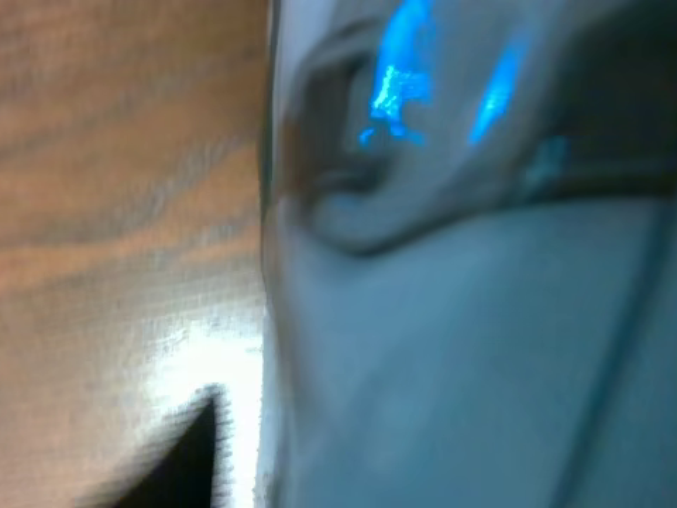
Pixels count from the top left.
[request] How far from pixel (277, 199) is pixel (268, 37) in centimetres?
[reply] 5.1 cm
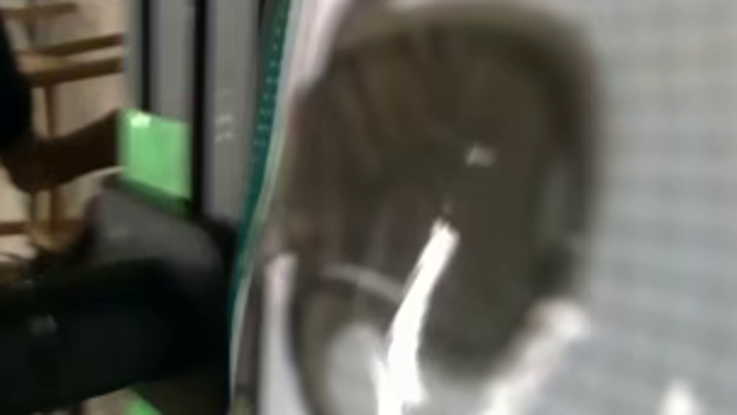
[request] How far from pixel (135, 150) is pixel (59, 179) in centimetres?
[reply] 128.5 cm
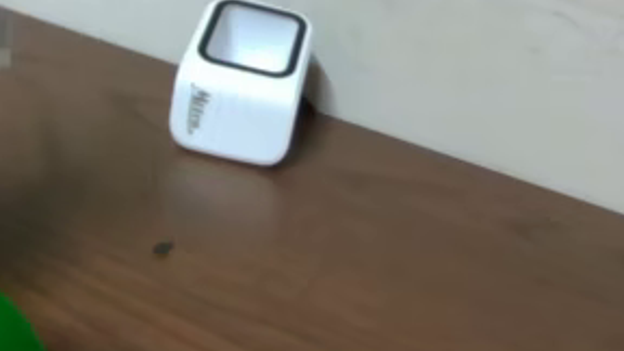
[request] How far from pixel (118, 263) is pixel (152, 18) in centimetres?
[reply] 32.6 cm
